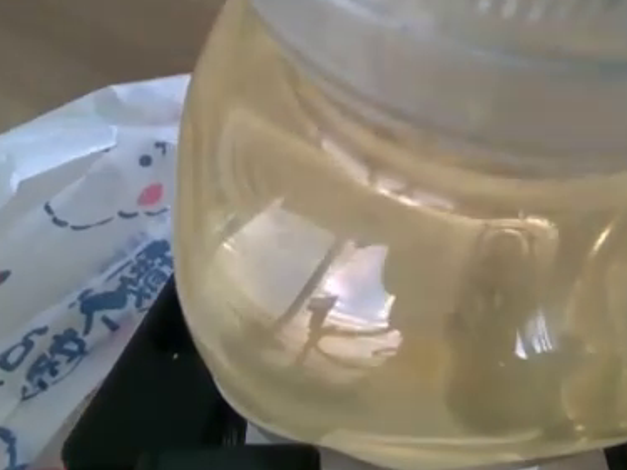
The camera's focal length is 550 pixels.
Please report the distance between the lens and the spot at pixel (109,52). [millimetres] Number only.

403

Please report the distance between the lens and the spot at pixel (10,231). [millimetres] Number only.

242

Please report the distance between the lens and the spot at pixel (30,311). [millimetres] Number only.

248

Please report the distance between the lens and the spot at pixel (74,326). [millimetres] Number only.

256

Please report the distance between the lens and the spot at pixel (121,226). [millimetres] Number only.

261

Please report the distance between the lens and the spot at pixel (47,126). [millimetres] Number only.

241

